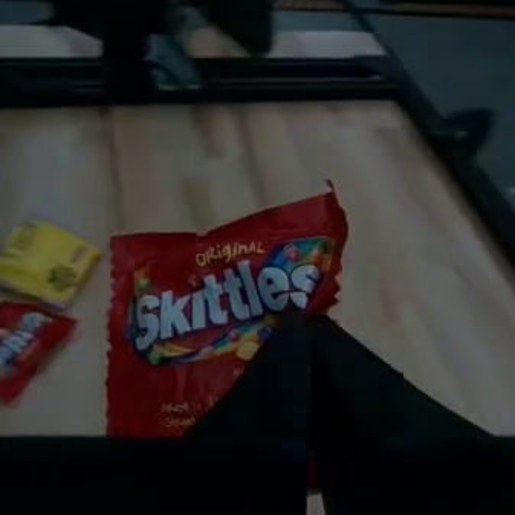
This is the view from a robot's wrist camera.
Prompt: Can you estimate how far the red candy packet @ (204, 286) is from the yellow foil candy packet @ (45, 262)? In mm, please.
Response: About 337 millimeters, straight-line.

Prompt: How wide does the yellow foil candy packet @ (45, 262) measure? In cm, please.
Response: About 7.4 centimeters, judging by the image.

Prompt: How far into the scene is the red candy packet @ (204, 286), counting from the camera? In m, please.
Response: 0.122 meters from the camera.

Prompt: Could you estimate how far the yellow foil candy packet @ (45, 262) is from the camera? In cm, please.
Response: It's about 41.5 centimeters away.

